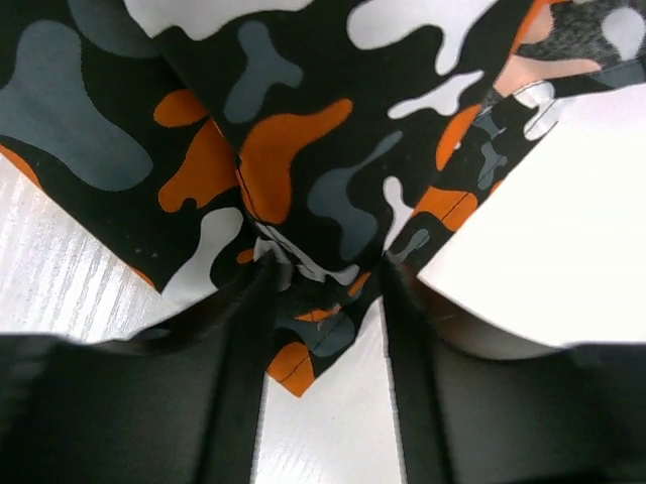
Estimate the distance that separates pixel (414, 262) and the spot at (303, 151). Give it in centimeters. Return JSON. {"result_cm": 8}
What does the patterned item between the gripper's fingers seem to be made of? Thin woven fabric
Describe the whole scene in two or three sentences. Two dark gripper fingers reach in from the bottom of the view around a piece of cloth with a camouflage-style pattern in black, orange, grey and white. The cloth is folded and creased, narrowing to a corner between the fingers. It lies on a pale, whitish surface.
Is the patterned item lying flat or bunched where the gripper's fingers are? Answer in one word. Bunched
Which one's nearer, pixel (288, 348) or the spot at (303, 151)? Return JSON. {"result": "spot at (303, 151)"}
